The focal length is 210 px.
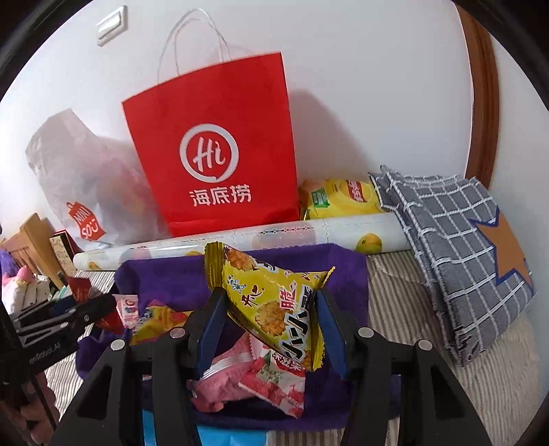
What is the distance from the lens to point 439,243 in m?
0.195

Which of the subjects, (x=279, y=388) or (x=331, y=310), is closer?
(x=331, y=310)

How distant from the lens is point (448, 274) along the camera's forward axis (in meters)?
0.173

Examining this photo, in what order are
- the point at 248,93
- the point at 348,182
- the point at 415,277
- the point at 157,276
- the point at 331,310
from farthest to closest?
the point at 348,182
the point at 157,276
the point at 415,277
the point at 248,93
the point at 331,310

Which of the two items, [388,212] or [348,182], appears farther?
[348,182]

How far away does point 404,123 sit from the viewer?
1.021ft

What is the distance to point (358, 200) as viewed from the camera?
0.334 m

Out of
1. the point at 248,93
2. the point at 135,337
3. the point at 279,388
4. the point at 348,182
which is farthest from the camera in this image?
the point at 348,182

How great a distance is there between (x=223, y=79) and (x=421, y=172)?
0.433m

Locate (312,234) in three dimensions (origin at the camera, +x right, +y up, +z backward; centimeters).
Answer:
(5.4, 0.6, -27.4)

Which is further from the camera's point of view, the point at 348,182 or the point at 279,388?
the point at 348,182

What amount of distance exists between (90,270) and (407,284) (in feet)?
1.918

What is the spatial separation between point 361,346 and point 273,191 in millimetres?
244

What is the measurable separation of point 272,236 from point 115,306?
0.673 ft

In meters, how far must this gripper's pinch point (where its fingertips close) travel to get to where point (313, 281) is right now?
0.029

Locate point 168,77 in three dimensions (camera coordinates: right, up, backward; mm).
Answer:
(-192, 302, -272)

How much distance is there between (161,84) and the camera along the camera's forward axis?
187mm

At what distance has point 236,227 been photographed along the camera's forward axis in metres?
0.328

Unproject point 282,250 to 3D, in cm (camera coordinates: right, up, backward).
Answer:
(1.5, -1.6, -27.2)

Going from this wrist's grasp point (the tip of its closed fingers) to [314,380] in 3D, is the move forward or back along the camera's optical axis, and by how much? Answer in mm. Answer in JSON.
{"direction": "forward", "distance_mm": 35}

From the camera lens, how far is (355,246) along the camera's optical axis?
268mm

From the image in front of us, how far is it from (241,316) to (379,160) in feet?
1.322

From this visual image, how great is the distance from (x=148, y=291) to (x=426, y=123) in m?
0.604

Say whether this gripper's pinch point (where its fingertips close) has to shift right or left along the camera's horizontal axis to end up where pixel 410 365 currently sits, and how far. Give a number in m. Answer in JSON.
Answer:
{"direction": "right", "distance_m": 0.053}

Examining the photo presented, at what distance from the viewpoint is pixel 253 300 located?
10.9cm

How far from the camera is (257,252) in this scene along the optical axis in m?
0.275

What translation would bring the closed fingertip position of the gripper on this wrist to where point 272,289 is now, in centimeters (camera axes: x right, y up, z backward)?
(-0.1, 0.9, 1.9)
